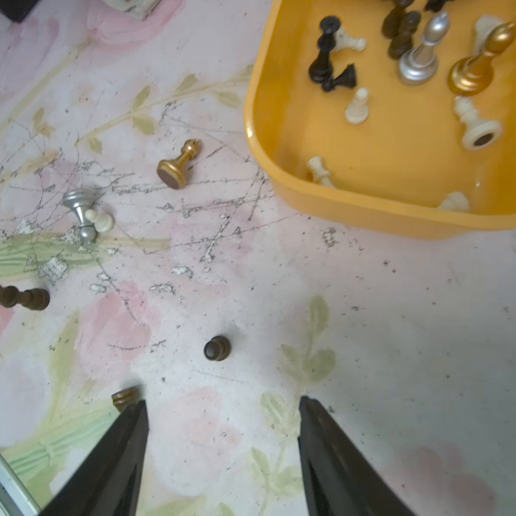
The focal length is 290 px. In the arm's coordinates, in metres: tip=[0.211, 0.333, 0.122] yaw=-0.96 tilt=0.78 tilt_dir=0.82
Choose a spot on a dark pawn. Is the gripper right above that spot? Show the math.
Dark pawn: pixel (216, 348)
Spot straight below the gripper: (251, 381)
Offset right in the picture ≈ -0.018 m
Offset up in the picture ≈ 0.020 m
Picture right, in the arm's axes = (cos(yaw), sin(yaw)) = (cos(-0.96), sin(-0.96)) = (0.574, -0.819)
Picture up, in the arm's axes = (-sin(yaw), cos(yaw)) = (0.819, 0.574)
Move = offset right · picture right + offset up · picture up = -0.018 · (0.574, -0.819) + 0.020 · (0.819, 0.574) = (0.006, 0.026) m
Goal = tip + move = (0.211, 0.333) + (0.006, 0.026) = (0.217, 0.359) m
Length of the move = √(0.006² + 0.026²) = 0.027 m
Lined up (within 0.02 m)? 0.027 ≥ 0.02, so no
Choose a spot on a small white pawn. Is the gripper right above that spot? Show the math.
Small white pawn: pixel (99, 219)
Spot straight below the gripper: (251, 381)
Offset right in the picture ≈ -0.121 m
Offset up in the picture ≈ 0.114 m
Picture right, in the arm's axes = (cos(yaw), sin(yaw)) = (cos(-0.96), sin(-0.96)) = (0.574, -0.819)
Picture up, in the arm's axes = (-sin(yaw), cos(yaw)) = (0.819, 0.574)
Move = offset right · picture right + offset up · picture up = -0.121 · (0.574, -0.819) + 0.114 · (0.819, 0.574) = (0.024, 0.165) m
Goal = tip + move = (0.211, 0.333) + (0.024, 0.165) = (0.235, 0.498) m
Length of the move = √(0.024² + 0.165²) = 0.167 m
Lined up (within 0.02 m)? 0.167 ≥ 0.02, so no
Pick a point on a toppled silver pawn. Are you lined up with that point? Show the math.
Toppled silver pawn: pixel (77, 210)
Spot straight below the gripper: (251, 381)
Offset right in the picture ≈ -0.138 m
Offset up in the picture ≈ 0.121 m
Picture right, in the arm's axes = (cos(yaw), sin(yaw)) = (cos(-0.96), sin(-0.96)) = (0.574, -0.819)
Picture up, in the arm's axes = (-sin(yaw), cos(yaw)) = (0.819, 0.574)
Move = offset right · picture right + offset up · picture up = -0.138 · (0.574, -0.819) + 0.121 · (0.819, 0.574) = (0.020, 0.182) m
Goal = tip + move = (0.211, 0.333) + (0.020, 0.182) = (0.231, 0.515) m
Length of the move = √(0.020² + 0.182²) = 0.183 m
Lined up (within 0.02 m)? 0.183 ≥ 0.02, so no
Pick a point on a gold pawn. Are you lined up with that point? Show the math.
Gold pawn: pixel (179, 164)
Spot straight below the gripper: (251, 381)
Offset right in the picture ≈ -0.050 m
Offset up in the picture ≈ 0.148 m
Picture right, in the arm's axes = (cos(yaw), sin(yaw)) = (cos(-0.96), sin(-0.96)) = (0.574, -0.819)
Picture up, in the arm's axes = (-sin(yaw), cos(yaw)) = (0.819, 0.574)
Move = offset right · picture right + offset up · picture up = -0.050 · (0.574, -0.819) + 0.148 · (0.819, 0.574) = (0.093, 0.126) m
Goal = tip + move = (0.211, 0.333) + (0.093, 0.126) = (0.304, 0.459) m
Length of the move = √(0.093² + 0.126²) = 0.157 m
Lined up (within 0.02 m)? 0.157 ≥ 0.02, so no
